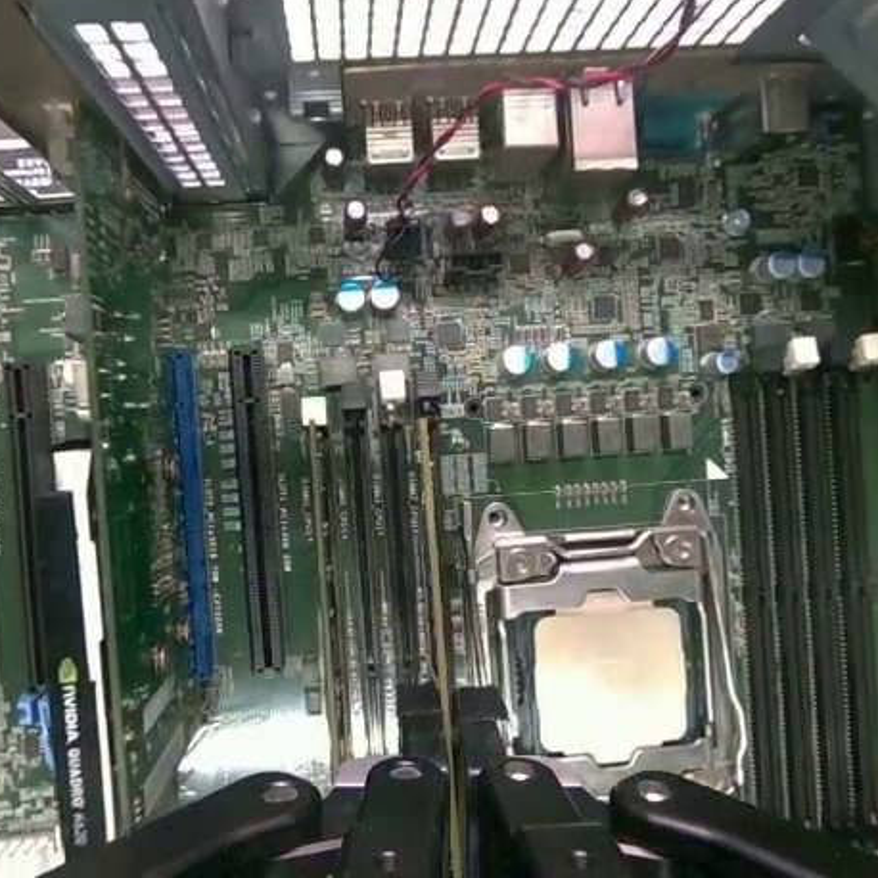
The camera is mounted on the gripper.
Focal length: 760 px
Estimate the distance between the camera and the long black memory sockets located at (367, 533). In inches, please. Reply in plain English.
8.6 inches or so.
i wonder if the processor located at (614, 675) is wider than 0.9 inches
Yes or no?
Yes
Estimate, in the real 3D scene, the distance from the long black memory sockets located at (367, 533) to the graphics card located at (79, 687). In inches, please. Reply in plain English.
About 3.6 inches, straight-line.
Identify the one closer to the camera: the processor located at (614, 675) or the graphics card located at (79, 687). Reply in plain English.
That's the graphics card.
